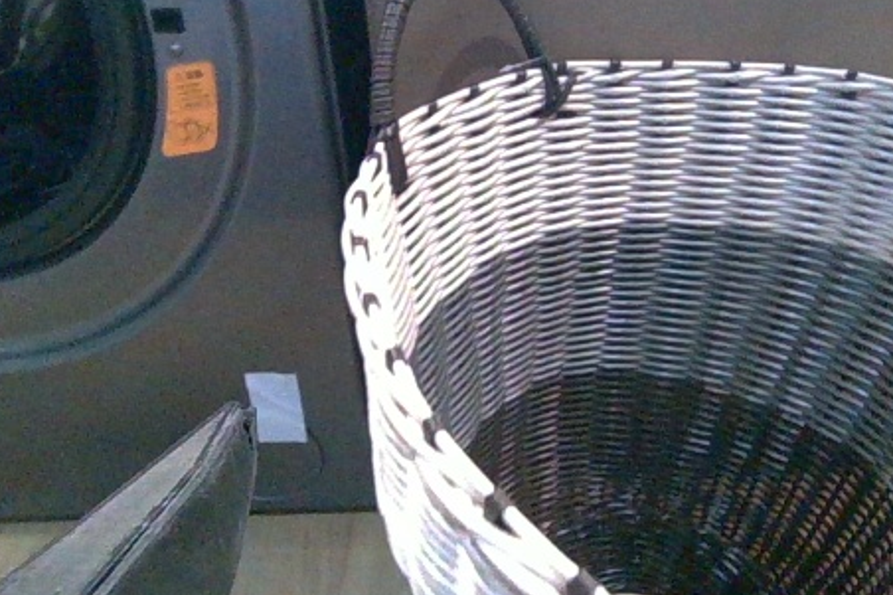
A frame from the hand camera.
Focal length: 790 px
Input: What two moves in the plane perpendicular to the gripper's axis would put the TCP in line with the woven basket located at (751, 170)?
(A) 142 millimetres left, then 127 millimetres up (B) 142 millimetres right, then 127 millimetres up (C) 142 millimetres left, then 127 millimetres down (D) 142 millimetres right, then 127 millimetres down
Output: D
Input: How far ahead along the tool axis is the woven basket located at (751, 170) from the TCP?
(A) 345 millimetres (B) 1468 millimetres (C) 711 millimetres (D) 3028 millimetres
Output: A
